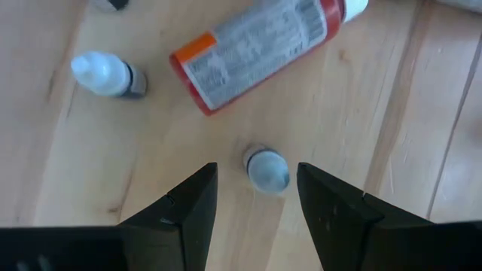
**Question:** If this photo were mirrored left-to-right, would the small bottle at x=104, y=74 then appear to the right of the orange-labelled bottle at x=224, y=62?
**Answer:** yes

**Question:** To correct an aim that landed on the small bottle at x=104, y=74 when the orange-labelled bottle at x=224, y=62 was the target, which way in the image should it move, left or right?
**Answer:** right

